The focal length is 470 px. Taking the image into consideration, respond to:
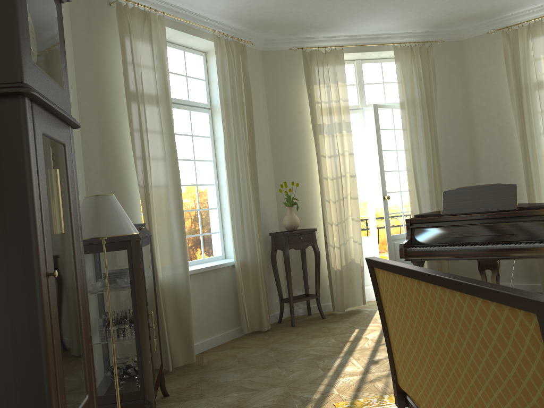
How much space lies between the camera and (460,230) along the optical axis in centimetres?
479

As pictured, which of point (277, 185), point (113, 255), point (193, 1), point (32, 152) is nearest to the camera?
point (32, 152)

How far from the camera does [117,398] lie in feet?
8.33

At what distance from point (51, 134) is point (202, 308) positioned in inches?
140

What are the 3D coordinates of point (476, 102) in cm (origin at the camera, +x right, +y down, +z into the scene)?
(281, -139, 647)

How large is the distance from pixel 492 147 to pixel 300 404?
15.3 feet

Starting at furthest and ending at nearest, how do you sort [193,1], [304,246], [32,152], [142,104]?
[304,246] → [193,1] → [142,104] → [32,152]

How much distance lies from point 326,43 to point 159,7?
2393mm

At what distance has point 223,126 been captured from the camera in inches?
205

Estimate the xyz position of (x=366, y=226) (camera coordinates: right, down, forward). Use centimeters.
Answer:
(133, 31, 663)

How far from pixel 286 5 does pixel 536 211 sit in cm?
330

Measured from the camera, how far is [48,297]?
1.48 m

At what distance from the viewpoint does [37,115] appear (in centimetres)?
155

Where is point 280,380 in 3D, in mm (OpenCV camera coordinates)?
(71, 1437, 3833)

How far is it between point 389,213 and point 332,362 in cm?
280

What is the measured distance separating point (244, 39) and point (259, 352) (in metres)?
3.71

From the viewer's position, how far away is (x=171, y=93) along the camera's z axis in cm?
531

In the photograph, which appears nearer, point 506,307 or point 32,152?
point 506,307

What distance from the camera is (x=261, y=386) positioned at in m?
3.75

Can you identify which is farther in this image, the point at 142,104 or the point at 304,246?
the point at 304,246

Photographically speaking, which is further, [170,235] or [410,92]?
[410,92]

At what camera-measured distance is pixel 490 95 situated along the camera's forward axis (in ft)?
20.9

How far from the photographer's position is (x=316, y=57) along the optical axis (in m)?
6.06
